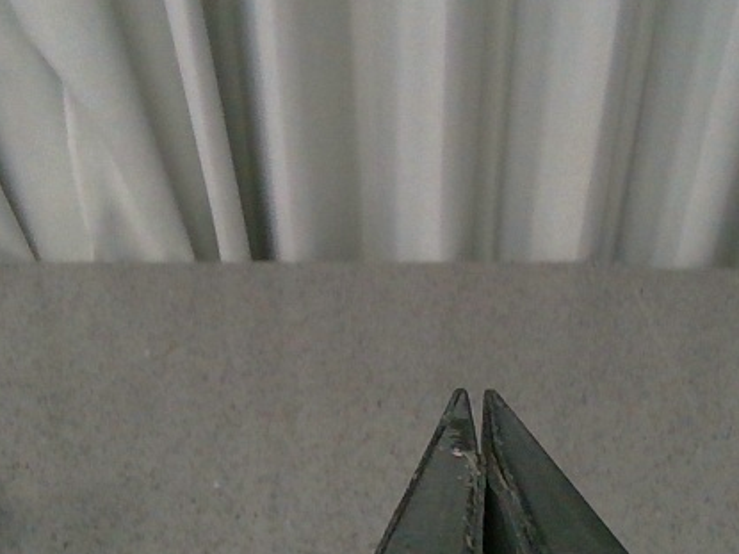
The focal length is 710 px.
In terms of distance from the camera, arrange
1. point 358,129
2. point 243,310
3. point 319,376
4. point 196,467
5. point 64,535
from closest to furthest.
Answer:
point 64,535, point 196,467, point 319,376, point 243,310, point 358,129

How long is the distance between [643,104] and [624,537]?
1.309ft

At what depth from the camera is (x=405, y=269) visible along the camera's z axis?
664 millimetres

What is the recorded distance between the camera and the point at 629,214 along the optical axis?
701 millimetres

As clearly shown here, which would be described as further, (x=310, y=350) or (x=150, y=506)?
(x=310, y=350)

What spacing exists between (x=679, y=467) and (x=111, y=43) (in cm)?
52.5

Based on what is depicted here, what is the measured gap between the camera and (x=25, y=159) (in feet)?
2.177

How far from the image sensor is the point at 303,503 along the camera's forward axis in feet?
1.446

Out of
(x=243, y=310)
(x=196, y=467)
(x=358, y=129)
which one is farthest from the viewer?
(x=358, y=129)

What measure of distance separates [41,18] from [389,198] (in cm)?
33.1

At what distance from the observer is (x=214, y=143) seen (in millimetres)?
621

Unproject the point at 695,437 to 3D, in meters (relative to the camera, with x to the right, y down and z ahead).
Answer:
(0.221, 0.109, 0.474)

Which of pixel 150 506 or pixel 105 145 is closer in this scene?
pixel 150 506

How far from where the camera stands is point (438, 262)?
67.5 centimetres

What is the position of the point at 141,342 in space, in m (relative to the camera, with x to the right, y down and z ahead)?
(-0.183, 0.053, 0.581)

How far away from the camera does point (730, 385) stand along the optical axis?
51.7 centimetres

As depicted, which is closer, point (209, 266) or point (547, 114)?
point (547, 114)

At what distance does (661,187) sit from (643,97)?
9.1 cm

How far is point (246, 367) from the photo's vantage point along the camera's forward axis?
55.1 cm

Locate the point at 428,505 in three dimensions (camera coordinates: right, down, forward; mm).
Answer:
(6, 24, 76)

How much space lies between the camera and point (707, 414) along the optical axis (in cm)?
49.3

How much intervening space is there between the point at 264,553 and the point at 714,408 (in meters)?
0.323

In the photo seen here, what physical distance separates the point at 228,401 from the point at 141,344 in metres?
0.107
